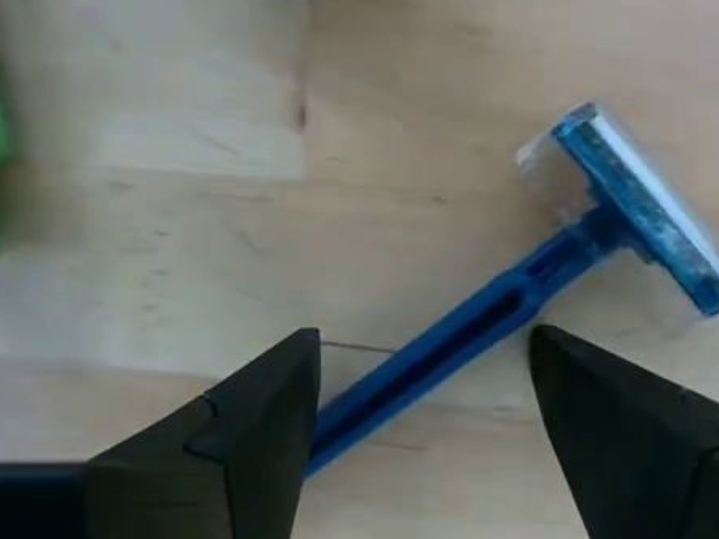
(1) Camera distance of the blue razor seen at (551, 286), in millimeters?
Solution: 96
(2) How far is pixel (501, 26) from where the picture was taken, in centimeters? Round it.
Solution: 9
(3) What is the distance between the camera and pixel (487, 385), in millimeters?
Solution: 111
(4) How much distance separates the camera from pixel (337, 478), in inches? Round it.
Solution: 5
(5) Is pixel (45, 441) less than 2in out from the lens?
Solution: no
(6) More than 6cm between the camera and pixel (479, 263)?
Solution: yes
